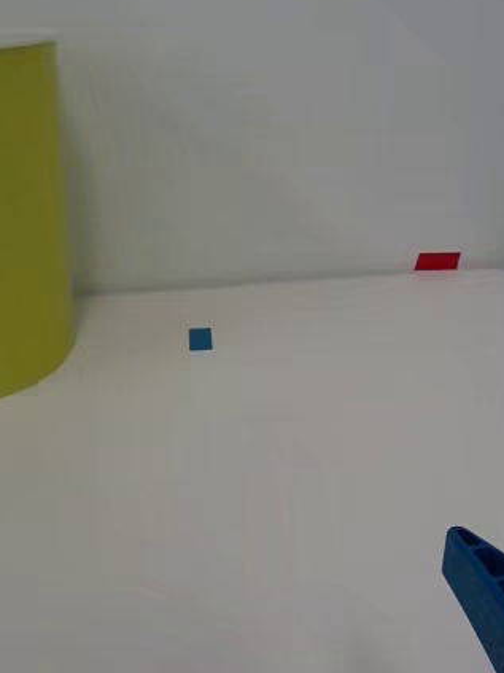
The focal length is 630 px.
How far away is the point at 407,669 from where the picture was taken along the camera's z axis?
260mm

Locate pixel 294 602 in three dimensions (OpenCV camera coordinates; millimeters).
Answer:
(20, 126, 290)

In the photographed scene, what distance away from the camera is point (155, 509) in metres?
0.34

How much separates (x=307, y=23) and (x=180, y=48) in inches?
4.12

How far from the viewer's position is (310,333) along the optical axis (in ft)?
1.75

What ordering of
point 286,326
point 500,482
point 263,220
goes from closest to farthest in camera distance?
point 500,482
point 286,326
point 263,220

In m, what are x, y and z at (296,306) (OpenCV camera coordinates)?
(0.040, -0.027, 0.583)

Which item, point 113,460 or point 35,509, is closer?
point 35,509

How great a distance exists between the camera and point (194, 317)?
56.3 centimetres

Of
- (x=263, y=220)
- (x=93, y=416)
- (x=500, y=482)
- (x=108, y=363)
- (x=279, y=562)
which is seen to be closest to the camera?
(x=279, y=562)

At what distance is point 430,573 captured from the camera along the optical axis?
30.7cm

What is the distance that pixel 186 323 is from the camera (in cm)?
55.0

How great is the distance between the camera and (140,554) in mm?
315

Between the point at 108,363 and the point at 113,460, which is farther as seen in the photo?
the point at 108,363

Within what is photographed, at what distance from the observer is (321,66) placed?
54.1 cm

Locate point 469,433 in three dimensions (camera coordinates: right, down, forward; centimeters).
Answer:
(14.0, 6.3, 41.0)

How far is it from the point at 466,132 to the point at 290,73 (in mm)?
172

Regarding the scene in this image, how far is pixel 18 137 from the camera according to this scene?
38.2cm

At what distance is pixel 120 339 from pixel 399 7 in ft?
1.16

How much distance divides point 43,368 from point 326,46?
0.35 metres

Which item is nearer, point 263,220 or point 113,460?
point 113,460

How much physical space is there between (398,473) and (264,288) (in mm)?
284

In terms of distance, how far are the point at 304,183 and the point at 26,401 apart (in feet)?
1.04
